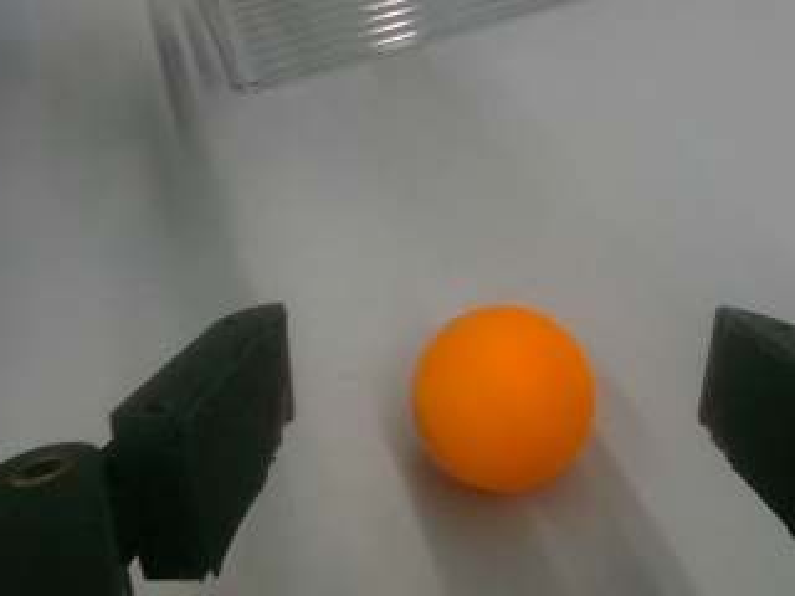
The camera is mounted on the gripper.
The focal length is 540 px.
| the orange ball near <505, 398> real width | 0.039m |
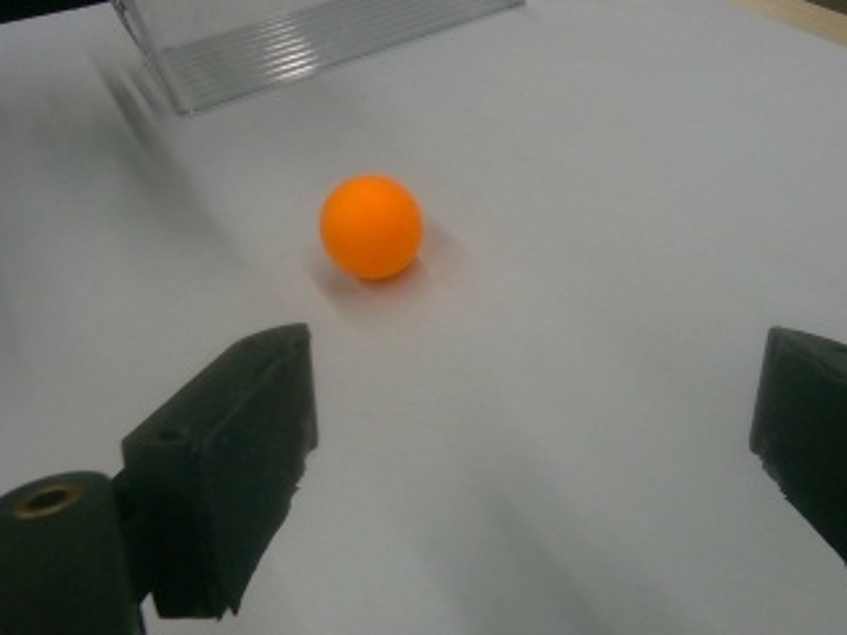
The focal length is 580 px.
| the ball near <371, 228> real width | 0.040m |
